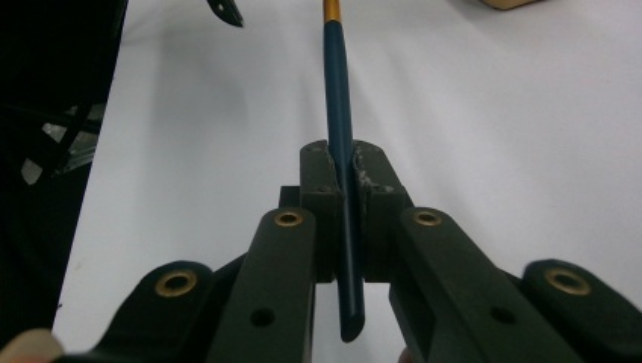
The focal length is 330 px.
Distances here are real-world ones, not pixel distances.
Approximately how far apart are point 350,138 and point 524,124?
117 mm

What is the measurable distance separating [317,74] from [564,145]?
0.151 metres

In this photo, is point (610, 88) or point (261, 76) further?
point (261, 76)

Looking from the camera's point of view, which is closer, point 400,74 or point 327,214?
point 327,214

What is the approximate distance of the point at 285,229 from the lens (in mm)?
72

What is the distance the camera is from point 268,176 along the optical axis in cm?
18.3

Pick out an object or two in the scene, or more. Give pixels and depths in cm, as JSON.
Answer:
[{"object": "brush", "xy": [338, 114], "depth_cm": 11.0}]

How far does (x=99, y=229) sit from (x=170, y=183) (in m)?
0.045

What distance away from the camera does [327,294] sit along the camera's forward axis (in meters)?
0.137

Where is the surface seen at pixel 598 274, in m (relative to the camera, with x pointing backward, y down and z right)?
(-0.124, 0.035, 0.105)

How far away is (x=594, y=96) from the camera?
17.4 cm

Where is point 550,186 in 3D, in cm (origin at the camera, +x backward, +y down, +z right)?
(-14.8, 0.3, 10.4)

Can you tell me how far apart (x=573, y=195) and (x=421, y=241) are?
0.392 ft

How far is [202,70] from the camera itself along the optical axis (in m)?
0.258

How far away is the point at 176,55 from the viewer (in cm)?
28.0

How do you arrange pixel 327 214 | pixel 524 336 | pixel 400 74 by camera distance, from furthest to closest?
1. pixel 400 74
2. pixel 327 214
3. pixel 524 336

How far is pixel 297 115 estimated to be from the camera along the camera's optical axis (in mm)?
207

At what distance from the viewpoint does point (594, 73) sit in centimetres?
18.3
